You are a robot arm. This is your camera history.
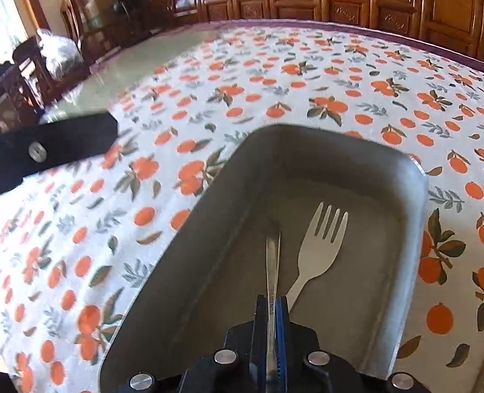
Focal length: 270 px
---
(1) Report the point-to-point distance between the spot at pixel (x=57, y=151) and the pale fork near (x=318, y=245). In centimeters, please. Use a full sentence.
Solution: A straight line from the spot at pixel (x=57, y=151) to the pale fork near (x=318, y=245) would be 15 cm long.
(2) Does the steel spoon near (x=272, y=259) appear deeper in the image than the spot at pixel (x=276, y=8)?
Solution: nope
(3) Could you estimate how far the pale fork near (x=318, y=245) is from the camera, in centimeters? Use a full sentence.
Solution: The camera is separated from the pale fork near (x=318, y=245) by 17 cm.
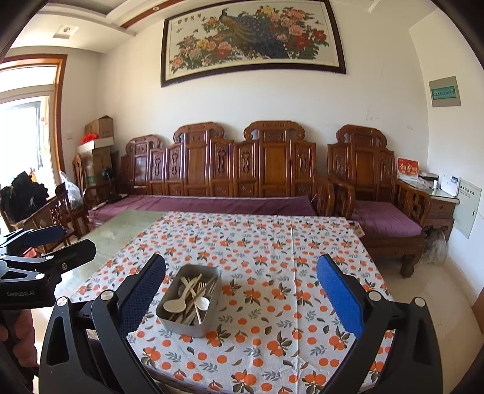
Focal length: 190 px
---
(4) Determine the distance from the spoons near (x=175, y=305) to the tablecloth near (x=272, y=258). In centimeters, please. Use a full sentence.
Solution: The distance separating the spoons near (x=175, y=305) and the tablecloth near (x=272, y=258) is roughly 36 cm.
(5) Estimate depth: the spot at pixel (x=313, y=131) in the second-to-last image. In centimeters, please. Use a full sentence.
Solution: In camera coordinates, the spot at pixel (x=313, y=131) in the second-to-last image has a depth of 18 cm.
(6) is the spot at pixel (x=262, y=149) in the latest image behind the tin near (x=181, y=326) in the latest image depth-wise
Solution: yep
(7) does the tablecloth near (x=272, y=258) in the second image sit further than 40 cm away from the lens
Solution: yep
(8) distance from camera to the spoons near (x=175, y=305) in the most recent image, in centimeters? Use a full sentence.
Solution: The range from the camera to the spoons near (x=175, y=305) in the most recent image is 39 cm.
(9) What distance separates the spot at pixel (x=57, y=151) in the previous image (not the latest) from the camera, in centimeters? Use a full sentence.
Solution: The photo places the spot at pixel (x=57, y=151) in the previous image (not the latest) at a depth of 8 cm.
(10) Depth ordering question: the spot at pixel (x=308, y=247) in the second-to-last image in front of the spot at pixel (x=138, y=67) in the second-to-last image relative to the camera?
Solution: yep
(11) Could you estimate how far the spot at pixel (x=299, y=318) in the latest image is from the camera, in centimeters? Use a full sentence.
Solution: Judging by eye, the spot at pixel (x=299, y=318) in the latest image is 37 cm from the camera.
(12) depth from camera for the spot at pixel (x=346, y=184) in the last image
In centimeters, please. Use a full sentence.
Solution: The distance between the lens and the spot at pixel (x=346, y=184) in the last image is 96 cm.
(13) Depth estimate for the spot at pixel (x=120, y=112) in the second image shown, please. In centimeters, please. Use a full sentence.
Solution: The spot at pixel (x=120, y=112) in the second image shown sits 174 cm from the camera.
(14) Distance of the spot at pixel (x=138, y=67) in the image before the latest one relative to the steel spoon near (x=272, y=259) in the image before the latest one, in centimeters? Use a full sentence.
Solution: The segment joining the steel spoon near (x=272, y=259) in the image before the latest one and the spot at pixel (x=138, y=67) in the image before the latest one has a length of 60 cm.
